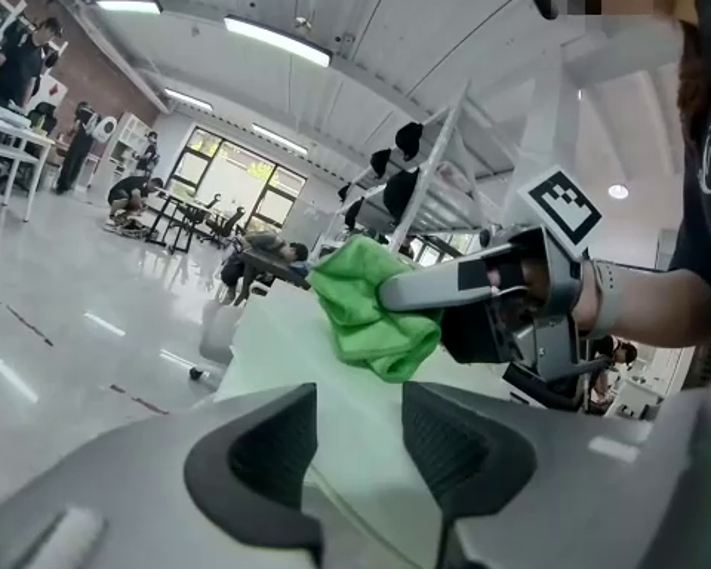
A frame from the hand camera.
Looking at the spot at column 171, row 163 and the spot at column 434, row 294, what sits nearer the lens is the spot at column 434, row 294.
Looking at the spot at column 476, row 188 and the spot at column 279, row 120, what sits nearer the lens is the spot at column 476, row 188.
Looking at the spot at column 360, row 320 and the spot at column 378, row 120, what sits nearer the lens is the spot at column 360, row 320.
Judging by eye, the spot at column 325, row 102 is 8.9 ft from the camera.
Between the spot at column 434, row 294 and the spot at column 171, row 163, the distance is 20.5 ft.
The straight-line distance between the spot at column 378, row 120 and the spot at column 476, row 188 is 8.4 ft.
